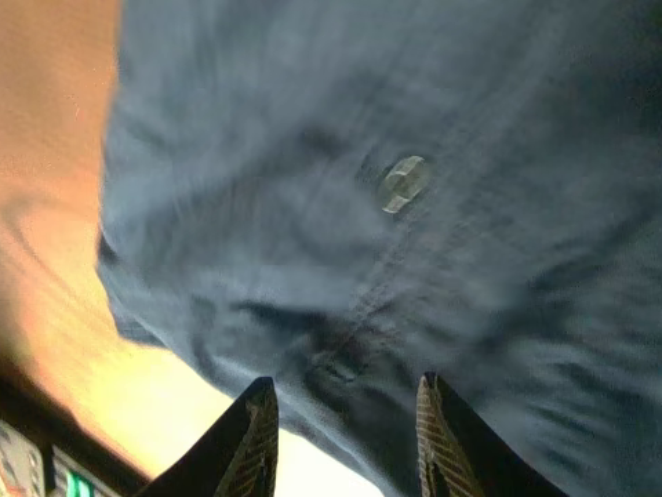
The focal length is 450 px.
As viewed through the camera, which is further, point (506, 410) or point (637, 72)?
point (506, 410)

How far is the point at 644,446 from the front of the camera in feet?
0.509

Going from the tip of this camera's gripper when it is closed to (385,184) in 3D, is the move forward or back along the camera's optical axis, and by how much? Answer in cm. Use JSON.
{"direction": "forward", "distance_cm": 7.4}

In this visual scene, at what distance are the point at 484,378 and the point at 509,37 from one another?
0.123 metres

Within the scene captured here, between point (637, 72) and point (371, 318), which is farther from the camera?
point (371, 318)

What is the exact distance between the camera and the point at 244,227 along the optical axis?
0.201 meters

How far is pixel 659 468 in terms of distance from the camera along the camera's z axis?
0.155 metres

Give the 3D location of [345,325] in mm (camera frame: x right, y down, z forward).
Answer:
(6, 33, 195)

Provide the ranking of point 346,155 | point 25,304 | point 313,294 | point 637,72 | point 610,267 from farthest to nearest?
1. point 25,304
2. point 313,294
3. point 346,155
4. point 610,267
5. point 637,72

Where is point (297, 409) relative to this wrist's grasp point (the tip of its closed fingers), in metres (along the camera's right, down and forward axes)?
(-0.019, 0.043, 0.121)

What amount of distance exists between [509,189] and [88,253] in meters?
0.245

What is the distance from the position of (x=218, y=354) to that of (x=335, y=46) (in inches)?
6.15

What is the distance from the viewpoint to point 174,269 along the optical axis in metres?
0.226

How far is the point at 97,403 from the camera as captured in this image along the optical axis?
1.081 feet

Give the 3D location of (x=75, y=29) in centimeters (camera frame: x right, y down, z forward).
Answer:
(-12.7, -10.8, 22.3)

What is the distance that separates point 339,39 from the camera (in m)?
0.158

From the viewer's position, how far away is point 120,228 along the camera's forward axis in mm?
237

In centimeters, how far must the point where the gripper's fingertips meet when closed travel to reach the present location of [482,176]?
9.5

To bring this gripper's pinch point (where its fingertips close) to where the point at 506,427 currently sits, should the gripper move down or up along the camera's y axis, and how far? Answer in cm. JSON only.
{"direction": "down", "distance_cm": 3.6}

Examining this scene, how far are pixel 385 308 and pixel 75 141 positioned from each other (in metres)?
0.195

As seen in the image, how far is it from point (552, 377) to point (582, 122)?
0.299 feet

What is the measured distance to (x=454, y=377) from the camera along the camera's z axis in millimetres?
180

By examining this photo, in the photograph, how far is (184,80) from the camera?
198 millimetres

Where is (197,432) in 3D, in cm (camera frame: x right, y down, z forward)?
(-8.3, 11.6, 28.4)

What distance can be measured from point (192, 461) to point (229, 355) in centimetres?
17.1

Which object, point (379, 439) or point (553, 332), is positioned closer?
point (553, 332)

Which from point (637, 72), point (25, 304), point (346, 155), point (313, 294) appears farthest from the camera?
point (25, 304)
